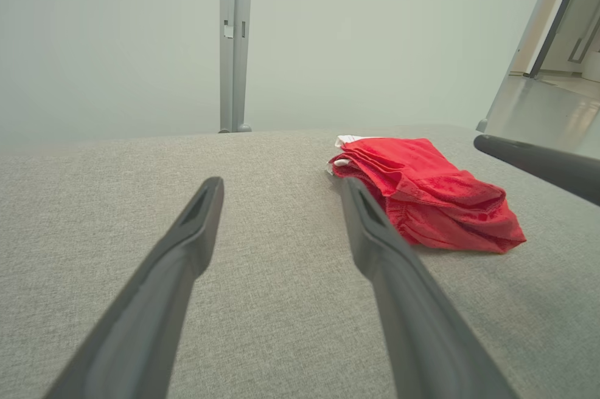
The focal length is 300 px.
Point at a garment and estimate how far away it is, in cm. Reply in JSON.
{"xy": [447, 211], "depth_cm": 25.0}
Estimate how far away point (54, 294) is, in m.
0.202
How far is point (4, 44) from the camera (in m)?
0.555
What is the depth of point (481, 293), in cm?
24.5
